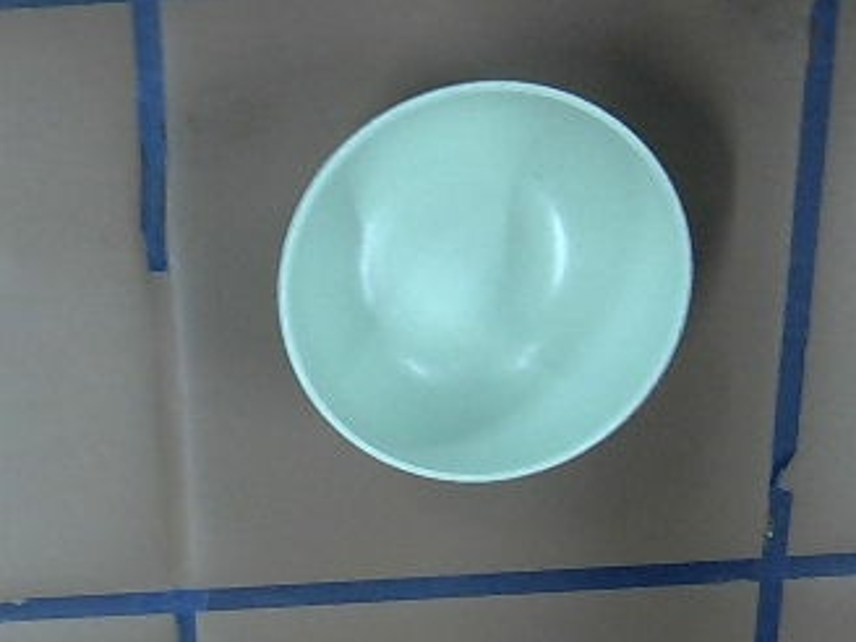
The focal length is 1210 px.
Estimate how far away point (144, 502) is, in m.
0.478
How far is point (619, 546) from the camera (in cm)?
48.6
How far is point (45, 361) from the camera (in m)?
0.459
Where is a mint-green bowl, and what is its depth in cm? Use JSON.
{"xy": [486, 267], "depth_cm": 44.8}
